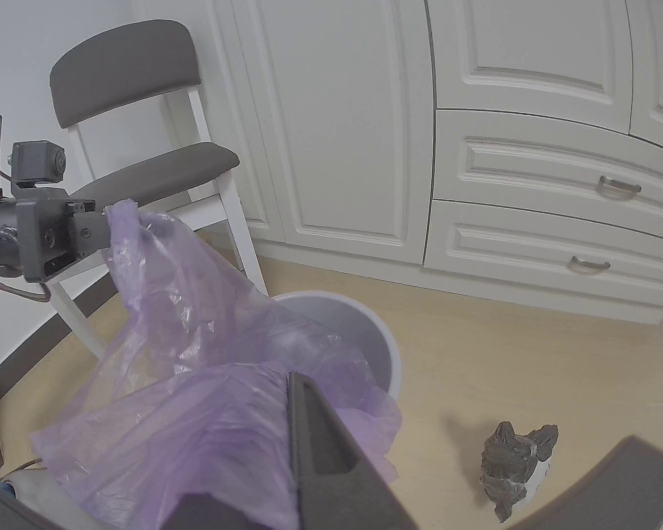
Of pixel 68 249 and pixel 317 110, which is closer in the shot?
pixel 68 249

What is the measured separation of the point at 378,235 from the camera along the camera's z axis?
0.628 m

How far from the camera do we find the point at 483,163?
1.418 feet

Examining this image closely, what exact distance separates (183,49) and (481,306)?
38.38 inches

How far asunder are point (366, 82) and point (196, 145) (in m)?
0.391

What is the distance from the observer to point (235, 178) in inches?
26.67

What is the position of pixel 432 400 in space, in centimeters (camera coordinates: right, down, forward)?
(19.9, 25.6, 44.3)

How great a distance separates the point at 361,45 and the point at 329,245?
0.489m

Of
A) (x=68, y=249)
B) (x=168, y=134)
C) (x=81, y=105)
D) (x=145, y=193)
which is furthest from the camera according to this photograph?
(x=168, y=134)

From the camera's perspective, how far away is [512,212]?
1.520ft

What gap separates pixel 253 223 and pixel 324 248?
245 millimetres

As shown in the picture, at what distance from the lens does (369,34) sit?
35.3 cm

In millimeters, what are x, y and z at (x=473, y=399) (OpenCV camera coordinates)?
(281, 256, 431)

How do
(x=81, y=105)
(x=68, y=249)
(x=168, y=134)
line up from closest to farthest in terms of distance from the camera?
1. (x=68, y=249)
2. (x=81, y=105)
3. (x=168, y=134)

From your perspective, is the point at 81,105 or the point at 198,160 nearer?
the point at 198,160

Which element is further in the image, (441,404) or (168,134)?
(168,134)

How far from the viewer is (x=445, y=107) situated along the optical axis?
397mm

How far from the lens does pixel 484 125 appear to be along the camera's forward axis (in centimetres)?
38.9

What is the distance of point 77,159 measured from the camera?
15.44 inches

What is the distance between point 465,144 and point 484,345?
1.374 feet

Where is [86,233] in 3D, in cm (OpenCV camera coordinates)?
(-16.5, -2.0, 11.8)

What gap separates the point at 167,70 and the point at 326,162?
45.5 cm

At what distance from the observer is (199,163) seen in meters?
0.276
